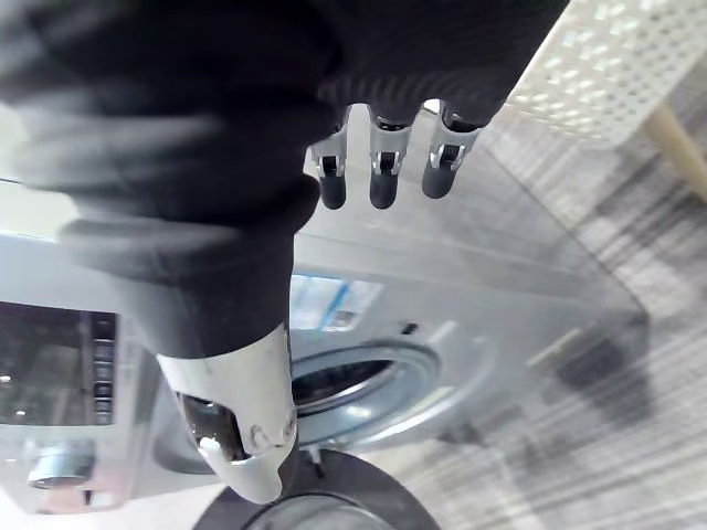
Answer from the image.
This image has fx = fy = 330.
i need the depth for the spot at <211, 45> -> Around 4.5 cm.
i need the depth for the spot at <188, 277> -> Around 6.3 cm.
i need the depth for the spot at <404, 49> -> Around 6.2 cm.
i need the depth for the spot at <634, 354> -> Around 52.0 cm.
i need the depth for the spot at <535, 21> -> Around 6.0 cm.
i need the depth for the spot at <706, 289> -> Around 45.3 cm.
